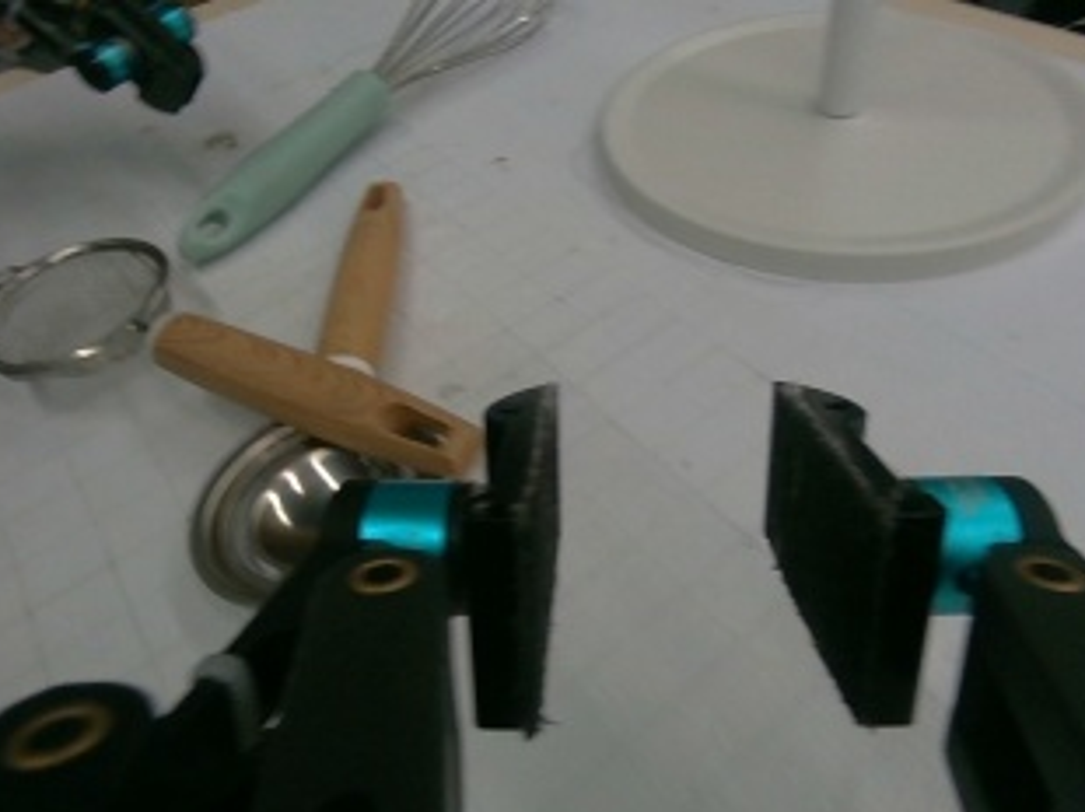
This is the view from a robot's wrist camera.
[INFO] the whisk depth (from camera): 33 cm
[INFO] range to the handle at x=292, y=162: 34 cm
